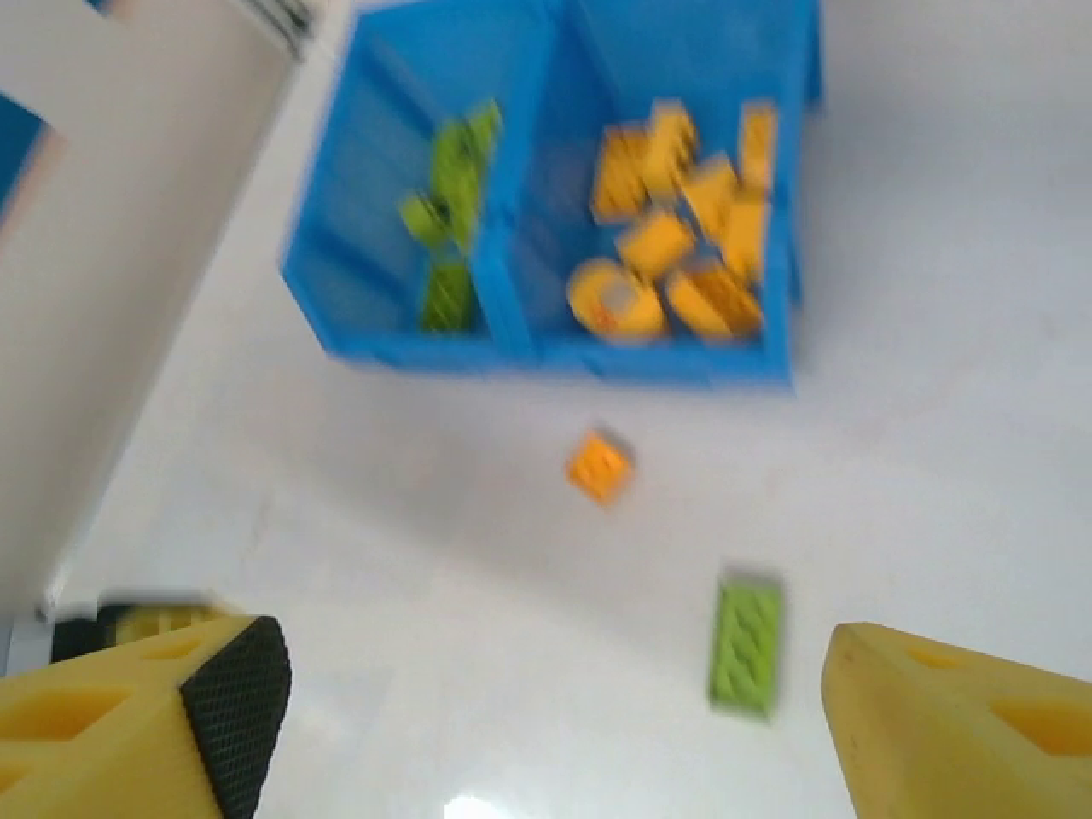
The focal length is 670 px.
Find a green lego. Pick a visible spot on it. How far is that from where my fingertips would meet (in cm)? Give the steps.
Where the fingertips would meet: at (552, 649), depth ~ 9.4 cm
Green lego: at (748, 606), depth ~ 35.6 cm
Forward = object depth - fingertip depth = 35.6 - 9.4 = 26.2 cm
Right of the fingertips ~ 10.8 cm
Down from the fingertips ~ 7.1 cm
Total distance = sqrt(forward**2 + right**2 + down**2) = sqrt(26.2**2 + 10.8**2 + 7.1**2) = 29.2 cm
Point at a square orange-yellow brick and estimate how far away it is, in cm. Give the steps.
Position in the image: (601, 468)
Edges: (577, 450), (624, 487)
Apparent size = sqrt((624 - 577)**2 + (487 - 450)**2) = 60 px
Real size ~ 3.6 cm
Distance from the camera = focal length * real size / apparent size = 670 * 3.6 / 60 = 40.2 cm
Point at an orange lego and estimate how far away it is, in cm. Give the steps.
Position in the image: (620, 195)
Edges: (598, 173), (641, 174)
Apparent size = sqrt((641 - 598)**2 + (174 - 173)**2) = 43 px
Real size ~ 2.9 cm
Distance from the camera = focal length * real size / apparent size = 670 * 2.9 / 43 = 45.2 cm
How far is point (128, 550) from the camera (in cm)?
57.5
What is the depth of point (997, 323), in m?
0.35
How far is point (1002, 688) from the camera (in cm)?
7.0
